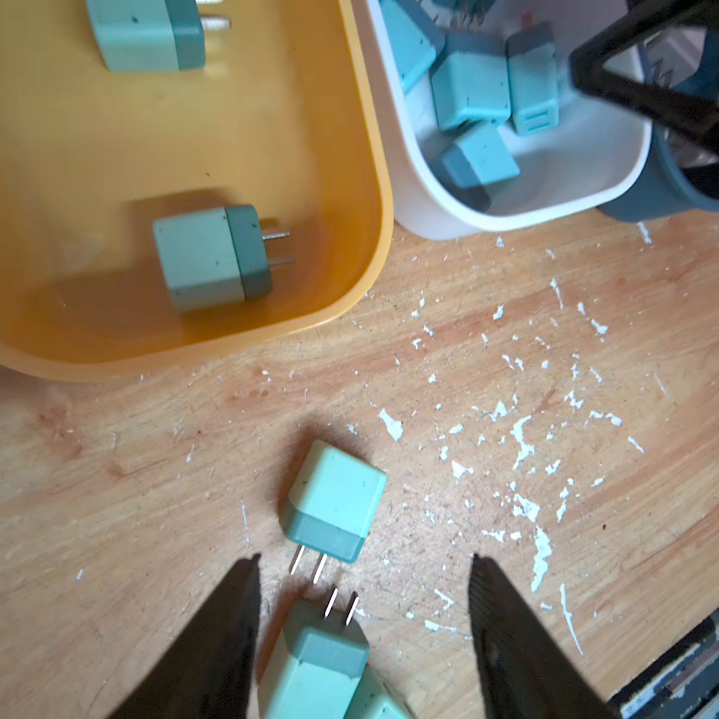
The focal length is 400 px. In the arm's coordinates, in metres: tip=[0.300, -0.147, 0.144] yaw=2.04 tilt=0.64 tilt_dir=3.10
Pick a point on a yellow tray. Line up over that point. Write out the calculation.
Yellow tray: at (370, 186)
Spot straight below the gripper: (278, 467)
Offset right in the image ≈ 0.029 m
Offset up in the image ≈ 0.122 m
Image right, in the arm's axes = (cos(yaw), sin(yaw)) = (cos(2.04), sin(2.04)) = (-0.452, 0.892)
Image up, in the arm's axes = (-sin(yaw), cos(yaw)) = (-0.892, -0.452)
Move = offset right × image right + offset up × image up = 0.029 × (-0.452, 0.892) + 0.122 × (-0.892, -0.452) = (-0.122, -0.029) m
New position = tip + move = (0.300, -0.147) + (-0.122, -0.029) = (0.178, -0.176) m
Distance to move = √((-0.122)² + (-0.029)²) = 0.125 m
Lined up before the move (within 0.02 m)? 0.125 ≥ 0.02, so no
